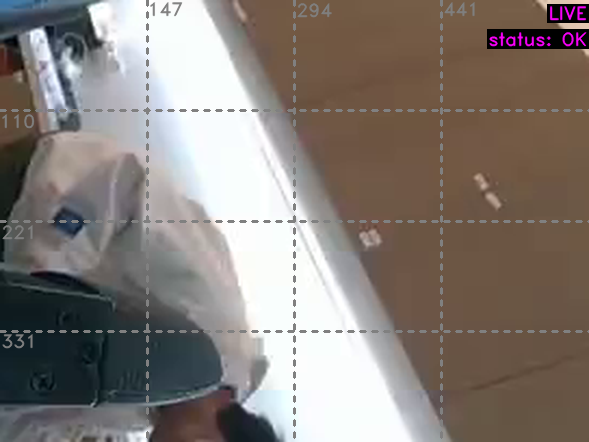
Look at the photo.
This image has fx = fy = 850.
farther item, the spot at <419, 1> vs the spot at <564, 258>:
spot at <419, 1>
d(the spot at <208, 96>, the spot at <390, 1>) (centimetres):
71
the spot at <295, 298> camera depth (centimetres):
251
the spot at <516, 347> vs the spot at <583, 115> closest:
spot at <516, 347>
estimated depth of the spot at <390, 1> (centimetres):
280
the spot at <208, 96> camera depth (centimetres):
304
